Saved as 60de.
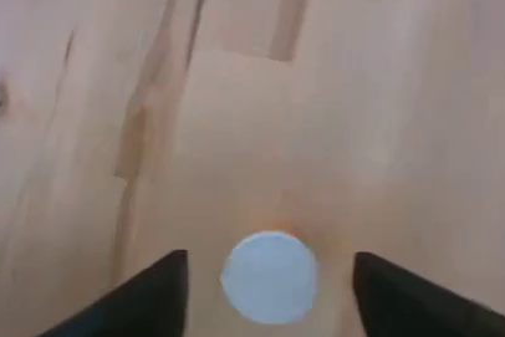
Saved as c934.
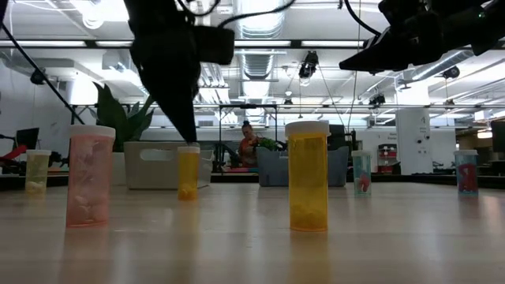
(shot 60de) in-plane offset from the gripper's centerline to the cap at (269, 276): left by 0.1 centimetres, then down by 0.5 centimetres
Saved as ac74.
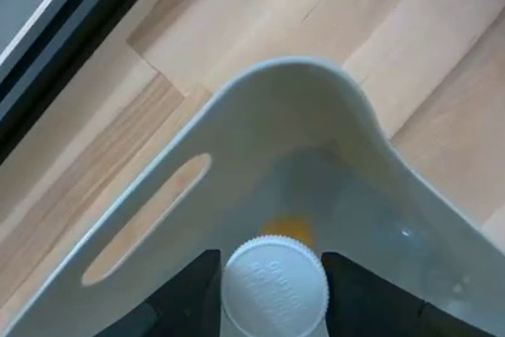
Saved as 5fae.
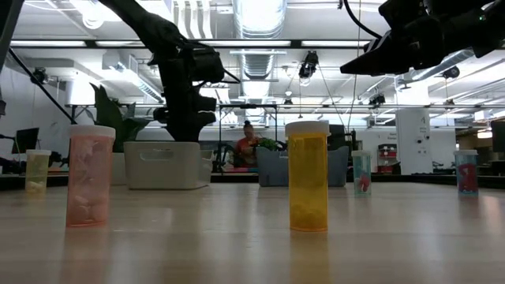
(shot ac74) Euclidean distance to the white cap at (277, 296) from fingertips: 1.1 centimetres
